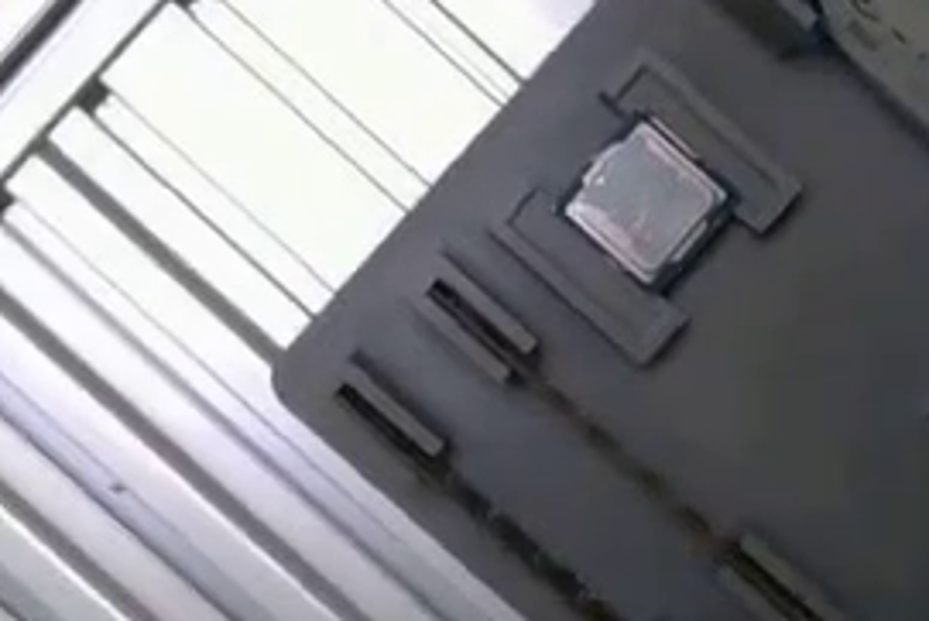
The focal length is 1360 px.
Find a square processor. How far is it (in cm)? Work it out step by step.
Position in the image: (646, 204)
Opposite edges: (596, 156), (697, 249)
Apparent size = sqrt((697 - 596)**2 + (249 - 156)**2) = 137 px
Real size ~ 3.6 cm
Distance from the camera = focal length * real size / apparent size = 1360 * 3.6 / 137 = 35.7 cm
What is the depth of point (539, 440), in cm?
36.8
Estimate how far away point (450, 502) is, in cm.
36.8
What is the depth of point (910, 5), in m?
0.307
